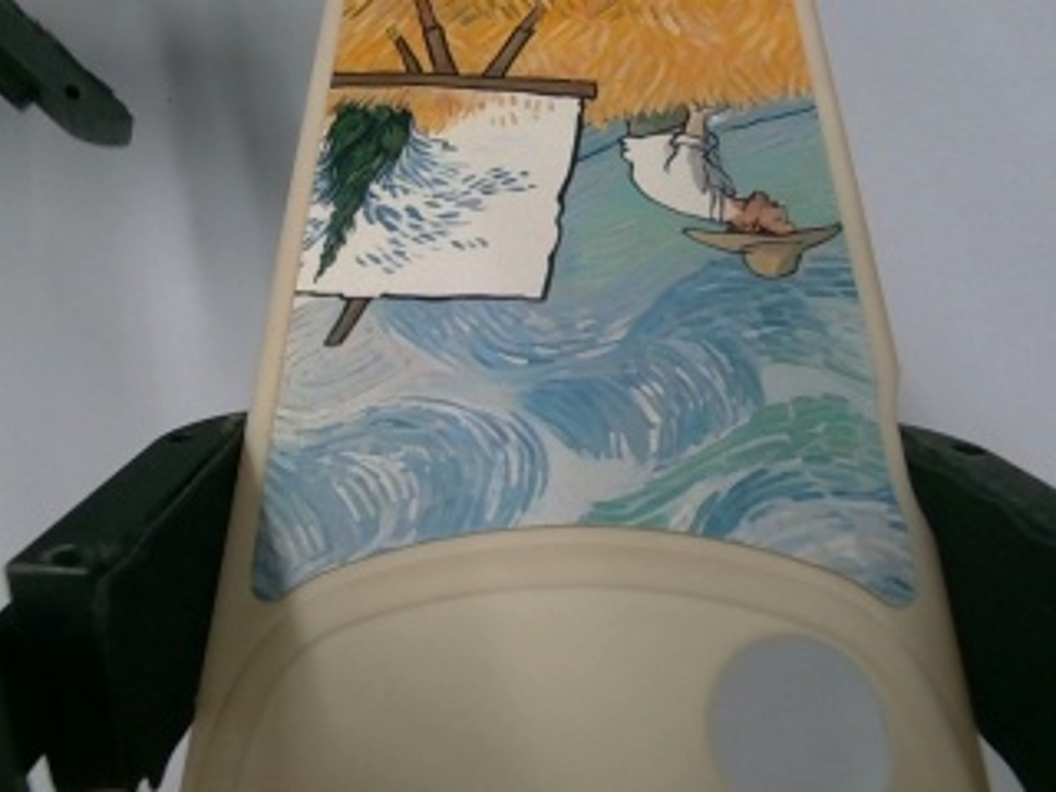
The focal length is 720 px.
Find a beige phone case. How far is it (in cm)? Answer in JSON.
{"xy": [582, 572], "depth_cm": 6.9}
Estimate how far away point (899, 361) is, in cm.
20.9
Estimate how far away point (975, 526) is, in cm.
6.7
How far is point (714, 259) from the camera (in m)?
0.081
